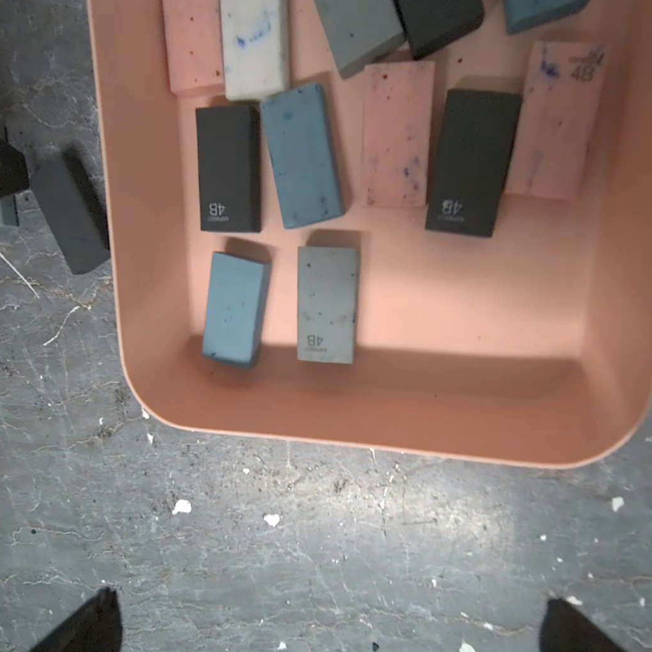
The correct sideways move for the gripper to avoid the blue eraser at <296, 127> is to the right.
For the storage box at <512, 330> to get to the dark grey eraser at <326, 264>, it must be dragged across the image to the left.
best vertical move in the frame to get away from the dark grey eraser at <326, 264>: down
